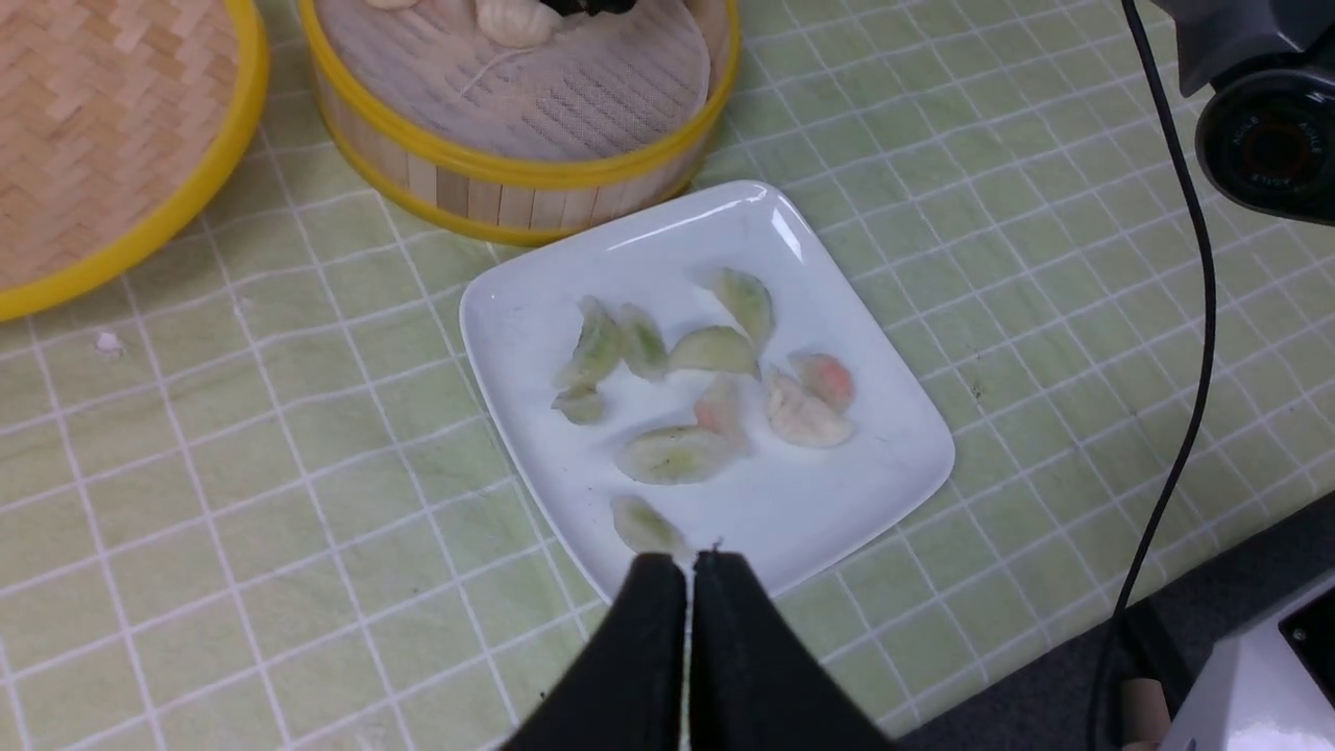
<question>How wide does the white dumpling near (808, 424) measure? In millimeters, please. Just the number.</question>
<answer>30</answer>
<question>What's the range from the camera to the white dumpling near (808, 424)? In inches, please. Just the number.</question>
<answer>21.0</answer>
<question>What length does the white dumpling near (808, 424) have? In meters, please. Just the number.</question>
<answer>0.048</answer>
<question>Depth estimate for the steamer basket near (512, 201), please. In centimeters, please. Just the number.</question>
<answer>53.1</answer>
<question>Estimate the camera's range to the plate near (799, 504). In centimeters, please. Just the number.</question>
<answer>53.0</answer>
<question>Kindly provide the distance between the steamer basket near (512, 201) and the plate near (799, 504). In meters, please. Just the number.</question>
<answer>0.235</answer>
